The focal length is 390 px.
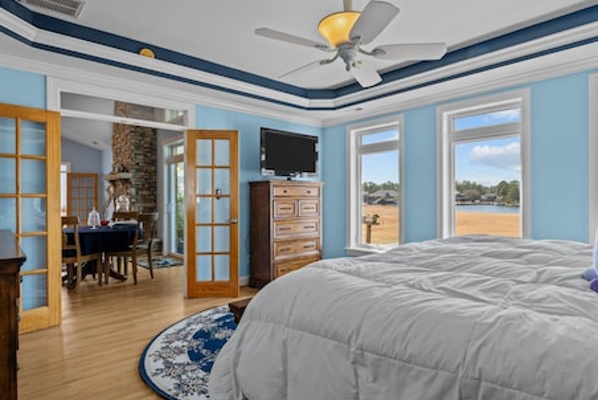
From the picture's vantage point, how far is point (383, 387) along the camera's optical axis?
101 centimetres

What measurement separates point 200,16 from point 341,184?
3.11 meters

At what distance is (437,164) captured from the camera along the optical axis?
443 cm

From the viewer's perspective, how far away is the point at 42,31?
326 cm

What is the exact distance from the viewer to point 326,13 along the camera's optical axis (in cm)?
312

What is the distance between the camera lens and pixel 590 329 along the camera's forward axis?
2.75 ft

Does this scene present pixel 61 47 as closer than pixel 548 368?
No

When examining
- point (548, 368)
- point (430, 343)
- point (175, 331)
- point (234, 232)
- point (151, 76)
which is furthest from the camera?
point (234, 232)

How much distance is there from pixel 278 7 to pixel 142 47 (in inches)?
59.9

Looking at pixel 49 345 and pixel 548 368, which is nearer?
pixel 548 368

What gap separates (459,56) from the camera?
12.2ft

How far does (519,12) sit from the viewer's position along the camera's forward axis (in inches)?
118

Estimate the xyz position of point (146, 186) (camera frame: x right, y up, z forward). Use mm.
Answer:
(-3070, 276, 8211)

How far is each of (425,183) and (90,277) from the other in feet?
16.5

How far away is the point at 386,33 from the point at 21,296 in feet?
13.0

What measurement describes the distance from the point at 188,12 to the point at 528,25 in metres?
2.85

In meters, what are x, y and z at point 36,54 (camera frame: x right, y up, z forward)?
(-2.18, 1.21, 3.49)

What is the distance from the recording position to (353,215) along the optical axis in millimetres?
5566

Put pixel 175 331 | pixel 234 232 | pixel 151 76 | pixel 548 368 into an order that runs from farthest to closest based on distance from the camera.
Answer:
pixel 234 232 > pixel 151 76 > pixel 175 331 > pixel 548 368

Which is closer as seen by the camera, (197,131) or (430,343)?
(430,343)

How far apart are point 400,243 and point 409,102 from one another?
1.77 m

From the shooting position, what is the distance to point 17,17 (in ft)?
9.87

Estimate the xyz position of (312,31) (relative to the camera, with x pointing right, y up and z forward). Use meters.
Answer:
(0.14, 1.47, 3.40)
